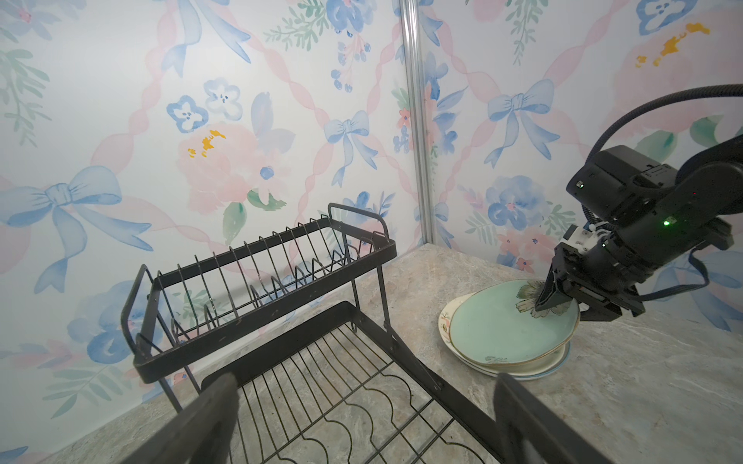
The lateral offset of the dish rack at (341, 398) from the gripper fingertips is 35 mm left.
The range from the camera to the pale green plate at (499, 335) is 449 mm.
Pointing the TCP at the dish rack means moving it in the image down.
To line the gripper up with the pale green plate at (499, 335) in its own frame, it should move 235 mm right and 254 mm down.
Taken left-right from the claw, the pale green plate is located 235 mm right.
